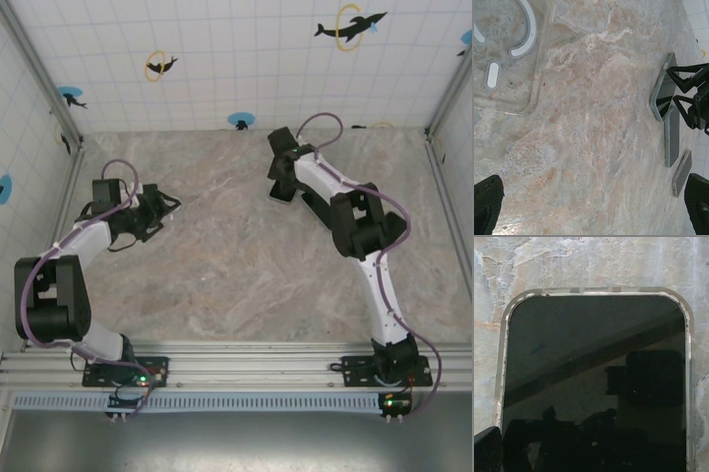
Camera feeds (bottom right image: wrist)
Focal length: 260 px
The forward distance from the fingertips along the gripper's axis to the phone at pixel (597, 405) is 0.013 meters.
